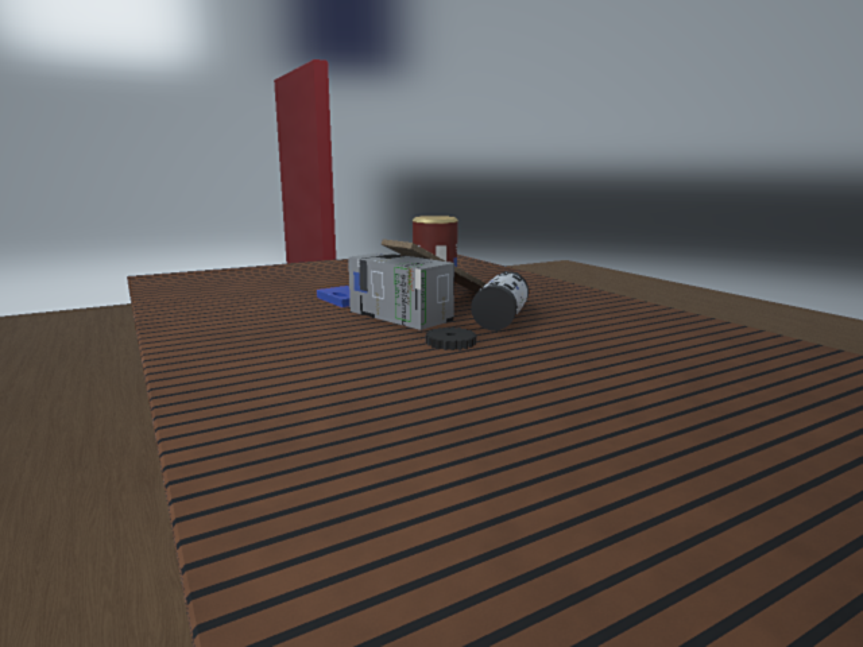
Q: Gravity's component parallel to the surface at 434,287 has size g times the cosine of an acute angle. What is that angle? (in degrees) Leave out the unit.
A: 0
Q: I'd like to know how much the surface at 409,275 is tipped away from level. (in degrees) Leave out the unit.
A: 89
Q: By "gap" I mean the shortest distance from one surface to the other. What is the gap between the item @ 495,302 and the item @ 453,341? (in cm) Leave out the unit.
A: 3.4
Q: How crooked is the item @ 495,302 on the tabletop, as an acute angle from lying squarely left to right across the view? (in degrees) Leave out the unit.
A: 72
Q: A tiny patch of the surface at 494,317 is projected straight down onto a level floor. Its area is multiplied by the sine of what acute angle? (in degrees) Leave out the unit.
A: 0
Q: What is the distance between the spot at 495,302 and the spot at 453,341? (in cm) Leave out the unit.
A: 9.5
